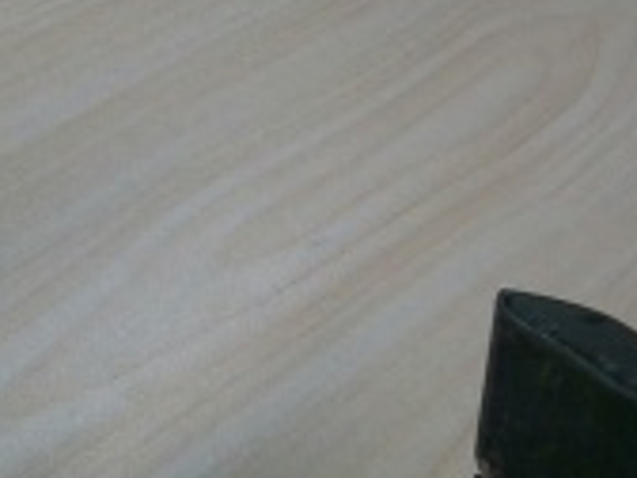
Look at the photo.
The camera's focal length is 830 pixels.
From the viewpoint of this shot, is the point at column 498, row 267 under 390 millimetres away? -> yes
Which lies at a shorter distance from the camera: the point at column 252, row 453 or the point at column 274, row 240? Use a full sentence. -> Out of the point at column 252, row 453 and the point at column 274, row 240, closest to the camera is the point at column 252, row 453.
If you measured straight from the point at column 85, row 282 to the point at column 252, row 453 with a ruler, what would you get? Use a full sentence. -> The distance from the point at column 85, row 282 to the point at column 252, row 453 is 41 millimetres.
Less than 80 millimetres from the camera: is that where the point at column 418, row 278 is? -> no
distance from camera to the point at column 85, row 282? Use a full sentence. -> The point at column 85, row 282 sits 139 millimetres from the camera.
